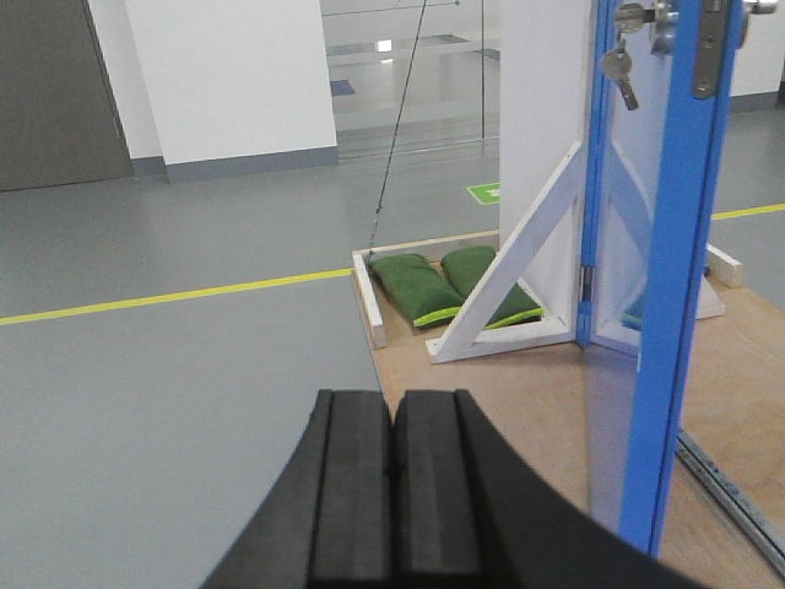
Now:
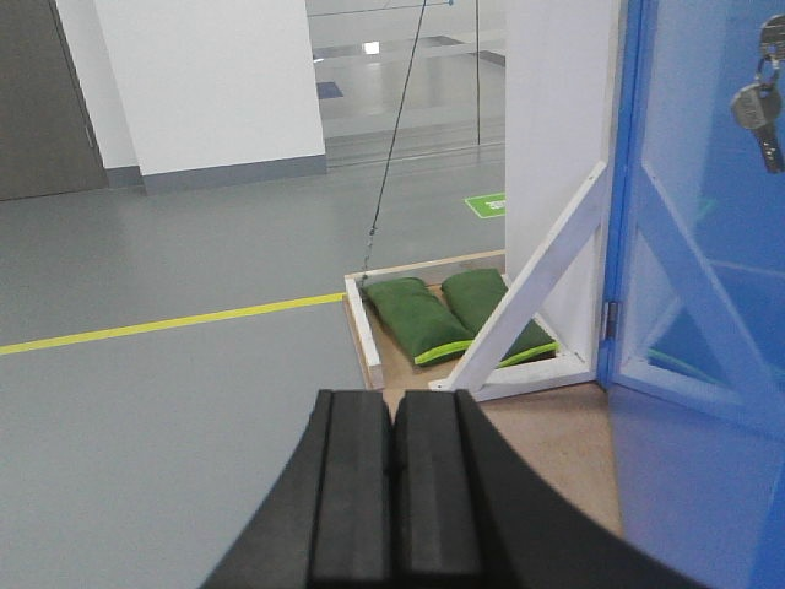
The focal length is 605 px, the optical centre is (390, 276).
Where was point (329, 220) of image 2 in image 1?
[340, 206]
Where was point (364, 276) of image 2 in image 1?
[371, 252]
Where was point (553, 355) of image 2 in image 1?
[538, 319]
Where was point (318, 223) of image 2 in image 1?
[329, 209]
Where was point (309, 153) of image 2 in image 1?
[322, 145]
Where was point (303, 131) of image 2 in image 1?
[317, 125]
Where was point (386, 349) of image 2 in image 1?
[389, 314]
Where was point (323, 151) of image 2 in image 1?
[335, 143]
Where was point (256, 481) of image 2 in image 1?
[272, 420]
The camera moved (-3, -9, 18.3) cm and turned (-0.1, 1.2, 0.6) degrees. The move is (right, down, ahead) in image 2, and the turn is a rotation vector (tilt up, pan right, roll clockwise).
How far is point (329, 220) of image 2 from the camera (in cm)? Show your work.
Match in image 1: (340, 206)
Lens distortion: small
With the camera's turn undone = (340, 206) rotated by (0.1, -1.2, -0.6) degrees = (326, 205)
Parallax in y = 205 - 220 = -15 px
Pixels from centre = 205 - 276 = -71 px
Depth = (focal length · move down - pixels from centre · move ahead) / parallax = (605 · (-9) - (-71) · 18.3) / (-15) = (-5445 - (-1299.3)) / (-15) = -4145.7 / (-15) = 276.4 cm
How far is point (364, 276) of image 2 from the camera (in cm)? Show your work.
Match in image 1: (371, 252)
Lens distortion: small
With the camera's turn undone = (371, 252) rotated by (0.1, -1.2, -0.6) degrees = (358, 251)
Parallax in y = 251 - 276 = -25 px
Pixels from centre = 251 - 276 = -25 px
Depth = (focal length · move down - pixels from centre · move ahead) / parallax = (605 · (-9) - (-25) · 18.3) / (-25) = (-5445 - (-457.5)) / (-25) = -4987.5 / (-25) = 199.5 cm
